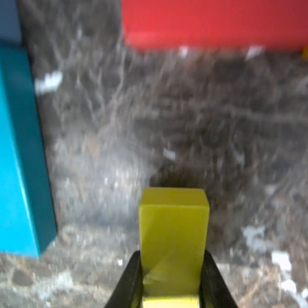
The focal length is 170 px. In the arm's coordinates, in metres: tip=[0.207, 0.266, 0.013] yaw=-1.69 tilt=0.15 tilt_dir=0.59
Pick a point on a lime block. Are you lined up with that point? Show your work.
Lime block: at (173, 229)
Spot straight below the gripper: (171, 255)
Error right in the image ≈ 0.002 m
Error up in the image ≈ 0.031 m
Image right, in the arm's axes = (cos(yaw), sin(yaw)) = (cos(-1.69), sin(-1.69)) = (-0.119, -0.993)
Image up, in the arm's axes = (-sin(yaw), cos(yaw)) = (0.993, -0.119)
Move = error right × image right + error up × image up = 0.002 × (-0.119, -0.993) + 0.031 × (0.993, -0.119) = (0.031, -0.006) m
Target = tip + move = (0.207, 0.266) + (0.031, -0.006) = (0.238, 0.260) m
Distance to move = √(0.031² + (-0.006)²) = 0.032 m
Lined up (within 0.02 m)? 0.032 ≥ 0.02, so no
